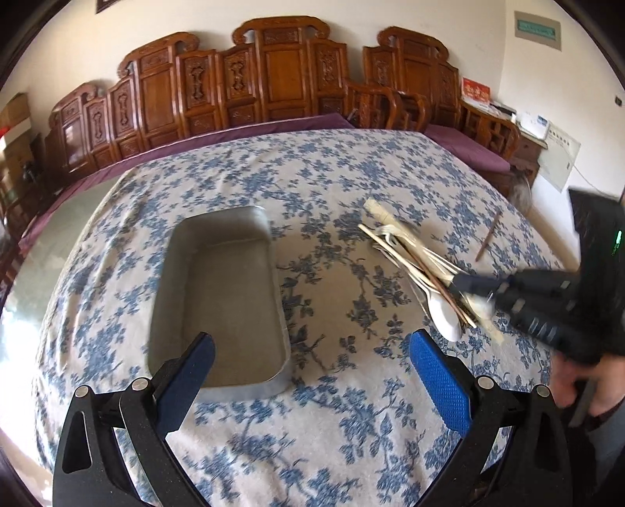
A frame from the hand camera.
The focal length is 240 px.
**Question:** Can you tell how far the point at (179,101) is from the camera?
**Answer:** The camera is 908 mm from the point at (179,101).

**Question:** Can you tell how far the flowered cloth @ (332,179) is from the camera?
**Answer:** The camera is 421 mm from the flowered cloth @ (332,179).

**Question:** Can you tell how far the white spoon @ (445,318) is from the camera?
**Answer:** The camera is 217 mm from the white spoon @ (445,318).

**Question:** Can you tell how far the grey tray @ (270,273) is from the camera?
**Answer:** The camera is 277 mm from the grey tray @ (270,273).

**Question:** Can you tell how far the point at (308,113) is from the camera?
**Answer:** The camera is 1100 mm from the point at (308,113).

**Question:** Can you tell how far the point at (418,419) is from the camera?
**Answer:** The camera is 166 mm from the point at (418,419).

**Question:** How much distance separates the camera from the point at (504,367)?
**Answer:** About 185 mm.

